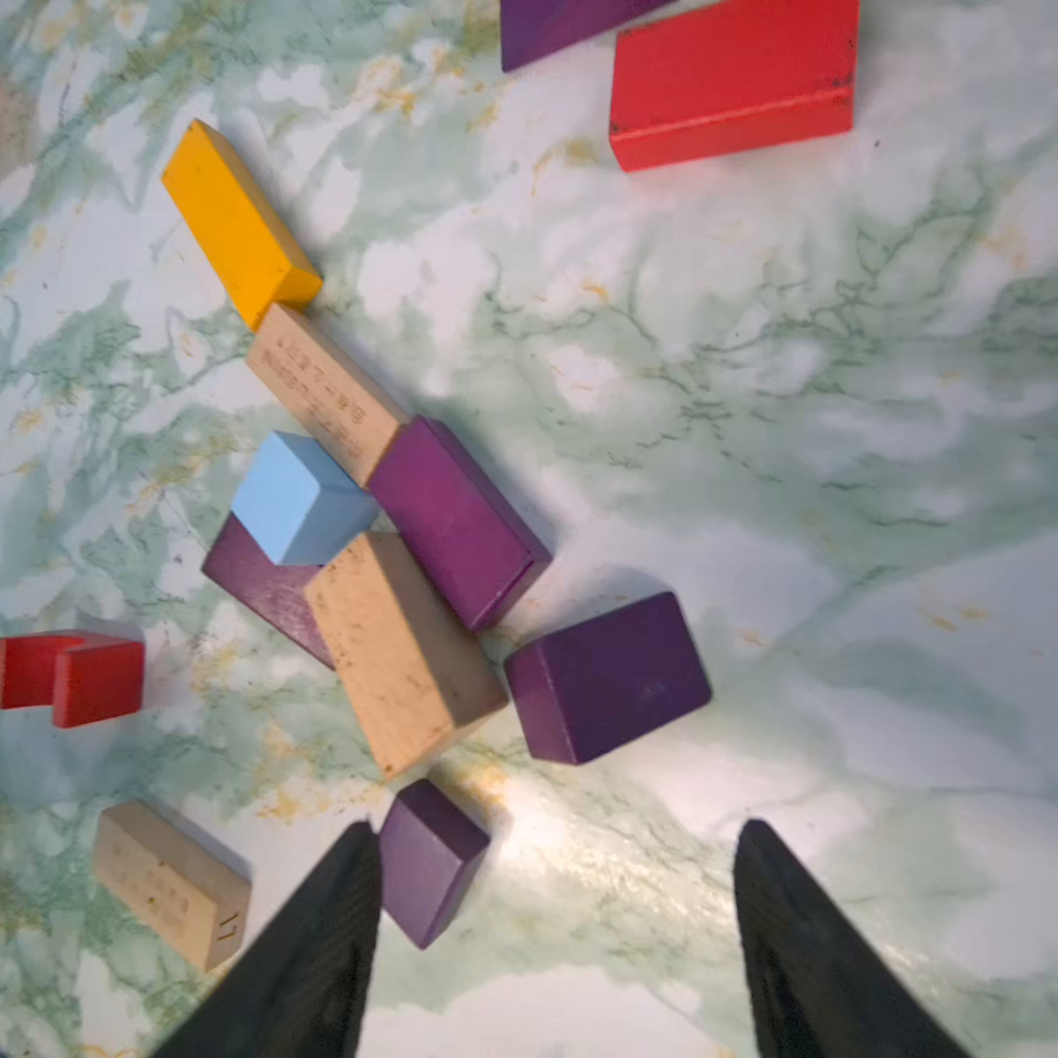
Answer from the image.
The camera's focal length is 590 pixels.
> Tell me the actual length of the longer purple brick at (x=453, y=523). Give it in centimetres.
approximately 6 centimetres
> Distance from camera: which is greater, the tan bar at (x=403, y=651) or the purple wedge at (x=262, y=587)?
the purple wedge
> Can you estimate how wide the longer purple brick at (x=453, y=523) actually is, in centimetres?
approximately 3 centimetres
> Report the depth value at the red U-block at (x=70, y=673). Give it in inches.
approximately 9 inches
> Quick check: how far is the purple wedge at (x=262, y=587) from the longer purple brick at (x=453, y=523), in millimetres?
approximately 78 millimetres
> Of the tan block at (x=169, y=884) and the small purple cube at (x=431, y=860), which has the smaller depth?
the small purple cube
